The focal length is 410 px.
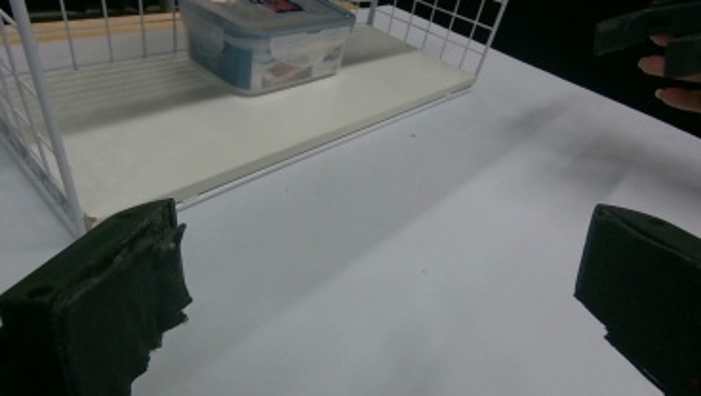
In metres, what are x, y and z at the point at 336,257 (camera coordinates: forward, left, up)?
(0.223, 0.008, -0.032)

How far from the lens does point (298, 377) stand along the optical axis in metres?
0.167

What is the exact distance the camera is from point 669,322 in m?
0.071

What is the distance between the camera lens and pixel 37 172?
0.219 metres

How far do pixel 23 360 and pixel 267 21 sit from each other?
284mm

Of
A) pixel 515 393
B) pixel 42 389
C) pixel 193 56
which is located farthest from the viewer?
pixel 193 56

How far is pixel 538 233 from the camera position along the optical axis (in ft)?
0.911

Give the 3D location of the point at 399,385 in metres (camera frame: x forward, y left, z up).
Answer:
(0.174, -0.021, -0.080)

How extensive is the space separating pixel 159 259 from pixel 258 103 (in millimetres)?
245

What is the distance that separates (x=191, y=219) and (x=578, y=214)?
268 millimetres

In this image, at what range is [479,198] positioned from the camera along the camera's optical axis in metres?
0.295

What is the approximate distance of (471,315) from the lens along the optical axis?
0.212 metres

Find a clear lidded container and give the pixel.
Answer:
(265, 33)

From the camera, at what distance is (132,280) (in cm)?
7.0

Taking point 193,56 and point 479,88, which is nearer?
point 193,56

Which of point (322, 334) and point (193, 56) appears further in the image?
point (193, 56)

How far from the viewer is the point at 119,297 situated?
6.6 cm

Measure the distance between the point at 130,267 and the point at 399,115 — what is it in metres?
0.316
